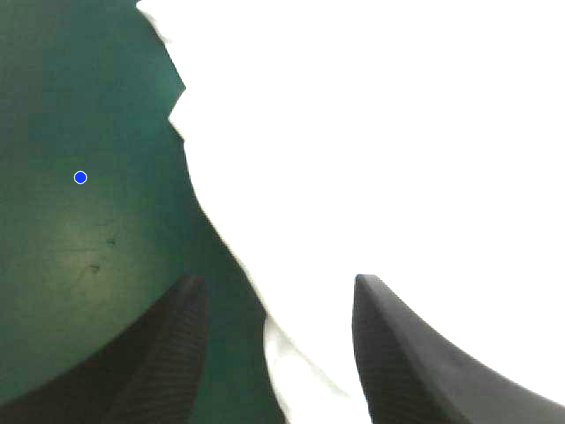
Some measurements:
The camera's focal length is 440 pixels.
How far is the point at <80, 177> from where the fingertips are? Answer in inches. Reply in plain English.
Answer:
Distance from the claw tips to the point at <80, 177> is estimated at 5.5 in.
